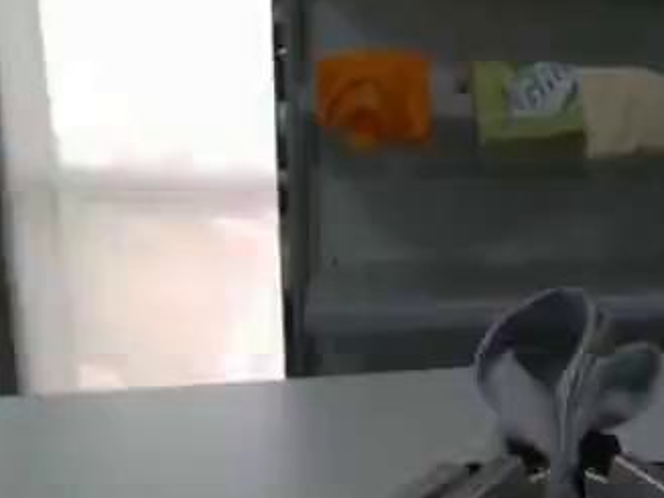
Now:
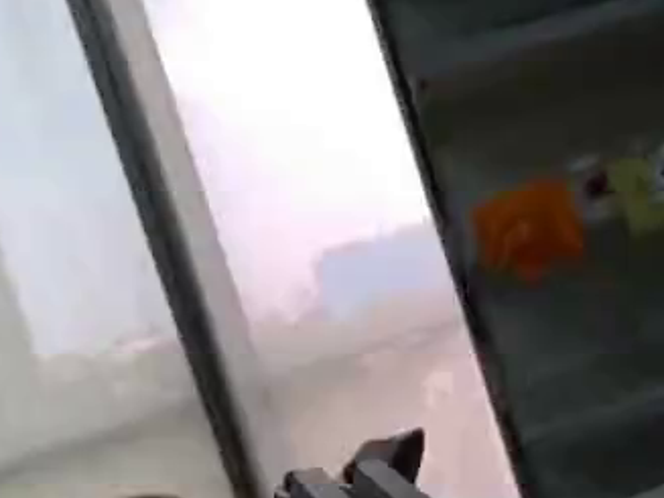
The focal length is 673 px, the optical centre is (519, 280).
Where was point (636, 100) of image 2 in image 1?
[537, 22]
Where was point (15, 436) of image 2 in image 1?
out of view
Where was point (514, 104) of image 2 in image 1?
out of view
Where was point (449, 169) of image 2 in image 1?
[322, 19]
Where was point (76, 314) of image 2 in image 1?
out of view
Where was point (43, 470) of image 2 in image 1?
out of view
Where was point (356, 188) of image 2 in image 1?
[216, 6]
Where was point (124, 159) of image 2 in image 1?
out of view
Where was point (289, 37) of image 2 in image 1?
out of view
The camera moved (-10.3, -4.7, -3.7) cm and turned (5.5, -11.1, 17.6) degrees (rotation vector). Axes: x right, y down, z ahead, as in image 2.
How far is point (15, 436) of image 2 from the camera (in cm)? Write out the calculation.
Match in image 1: out of view, so can't triangulate
Depth ≈ 170.5 cm
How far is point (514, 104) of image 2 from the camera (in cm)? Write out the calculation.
Match in image 1: out of view, so can't triangulate
Depth ≈ 158.0 cm
